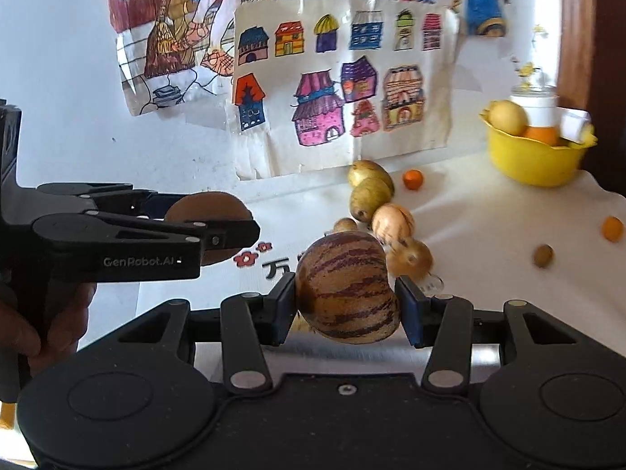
> In 'the small orange fruit at pixel [412, 178] is ___ the camera than the striped yellow melon-like fruit at pixel [344, 296]', which phrase, farther from or closer to, would make the sentence wrong?
closer to
> Does the small orange fruit at pixel [412, 178] fail to be nearer the camera than the striped yellow melon-like fruit at pixel [344, 296]?
yes
> Poking the small orange fruit at pixel [412, 178] so it moves away from the image's vertical centre line: right or left side?
left
> After a left-right mirror of this image, would the pale fruit at pixel [507, 117] sit in the right or left half?
left
> If the camera pans left, does the yellow bowl at pixel [530, 161] leave the frame earlier or later than whatever is at the centre right now?
earlier
> Which side of the frame, left or right, holds the small orange fruit at pixel [412, 178]?
right
